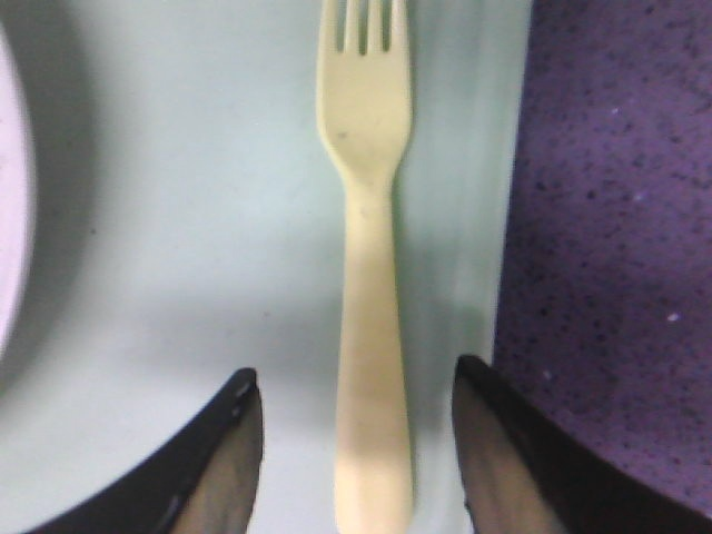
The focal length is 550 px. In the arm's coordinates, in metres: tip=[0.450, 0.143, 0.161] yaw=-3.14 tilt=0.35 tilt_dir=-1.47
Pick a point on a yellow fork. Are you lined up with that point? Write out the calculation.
Yellow fork: pixel (364, 110)
Where the gripper would land: (370, 365)
Offset right in the picture ~ 0.000 m
Offset up in the picture ~ 0.071 m
Picture right, in the arm's axes = (cos(yaw), sin(yaw)) = (cos(-3.14), sin(-3.14)) = (-1.000, -0.002)
Picture up, in the arm's axes = (-sin(yaw), cos(yaw)) = (0.002, -1.000)
Move = offset right * picture right + offset up * picture up = 0.000 * (-1.000, -0.002) + 0.071 * (0.002, -1.000) = (0.000, -0.071) m
Target = tip + move = (0.450, 0.143) + (0.000, -0.071) = (0.450, 0.072) m
Distance to move = sqrt(0.000**2 + (-0.071)**2) = 0.071 m
Lined up (within 0.02 m)? 0.071 >= 0.02, so no
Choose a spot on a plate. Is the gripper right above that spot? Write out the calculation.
Plate: pixel (186, 267)
Where the gripper would land: (370, 365)
Offset right in the picture ~ -0.051 m
Offset up in the picture ~ 0.029 m
Picture right, in the arm's axes = (cos(yaw), sin(yaw)) = (cos(-3.14), sin(-3.14)) = (-1.000, -0.002)
Picture up, in the arm's axes = (-sin(yaw), cos(yaw)) = (0.002, -1.000)
Move = offset right * picture right + offset up * picture up = -0.051 * (-1.000, -0.002) + 0.029 * (0.002, -1.000) = (0.051, -0.029) m
Target = tip + move = (0.450, 0.143) + (0.051, -0.029) = (0.501, 0.114) m
Distance to move = sqrt(0.051**2 + (-0.029)**2) = 0.059 m
Lined up (within 0.02 m)? 0.059 >= 0.02, so no
